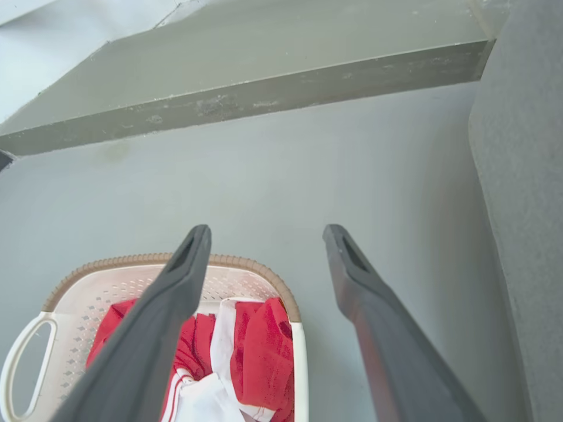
Camera distance of pixel (553, 187)?
0.183 meters
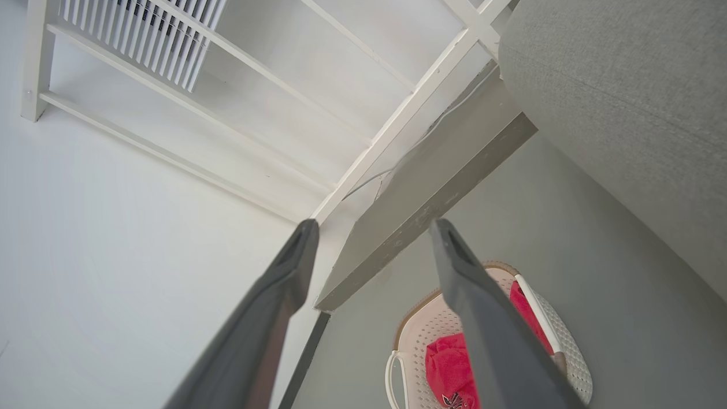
Camera distance of pixel (314, 134)?
1.050 meters
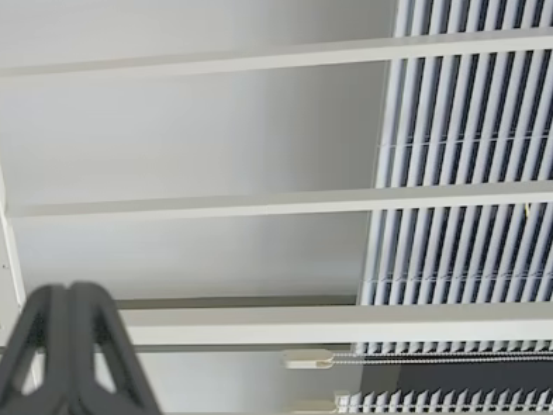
Camera distance of pixel (541, 369)?
1.176 meters
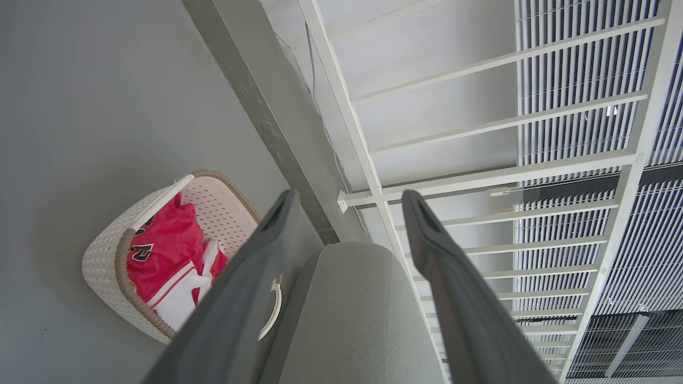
Camera distance of pixel (71, 32)?
0.378 meters
